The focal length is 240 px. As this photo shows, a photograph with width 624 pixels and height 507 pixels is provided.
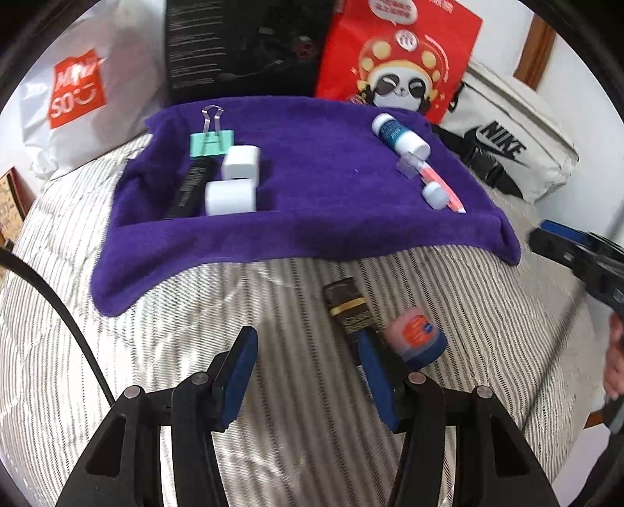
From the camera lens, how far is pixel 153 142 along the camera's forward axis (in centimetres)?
16.1

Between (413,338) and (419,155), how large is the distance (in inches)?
8.44

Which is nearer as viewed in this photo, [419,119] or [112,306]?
[112,306]

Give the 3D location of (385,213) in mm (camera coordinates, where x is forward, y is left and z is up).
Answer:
(145, -50, 37)

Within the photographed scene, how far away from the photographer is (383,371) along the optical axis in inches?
3.24

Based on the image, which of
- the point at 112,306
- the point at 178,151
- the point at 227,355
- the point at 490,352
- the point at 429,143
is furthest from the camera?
the point at 429,143

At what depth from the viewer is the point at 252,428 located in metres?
0.105

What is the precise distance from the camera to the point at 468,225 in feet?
0.561

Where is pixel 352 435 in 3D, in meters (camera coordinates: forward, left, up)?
(0.109, -0.025, -0.091)

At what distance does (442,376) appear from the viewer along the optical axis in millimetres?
132

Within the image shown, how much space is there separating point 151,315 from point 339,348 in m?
0.119

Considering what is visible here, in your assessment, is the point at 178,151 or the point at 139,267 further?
the point at 178,151

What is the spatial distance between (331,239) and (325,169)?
10.1cm

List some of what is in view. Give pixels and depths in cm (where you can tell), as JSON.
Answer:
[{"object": "small pink jar", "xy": [417, 339], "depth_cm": 12.3}, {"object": "black cable", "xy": [59, 308]}, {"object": "red panda bag", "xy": [398, 59]}, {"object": "small white cap", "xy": [436, 195], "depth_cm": 19.8}, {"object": "blue-and-white bottle", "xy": [400, 135], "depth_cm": 23.3}, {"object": "purple towel", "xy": [312, 203]}]

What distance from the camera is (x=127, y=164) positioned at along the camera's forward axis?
0.409 feet

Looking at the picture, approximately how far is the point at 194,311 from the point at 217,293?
1.8 cm

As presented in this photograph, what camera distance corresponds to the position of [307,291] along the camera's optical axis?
5.96 inches

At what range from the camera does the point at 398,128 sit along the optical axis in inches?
9.26
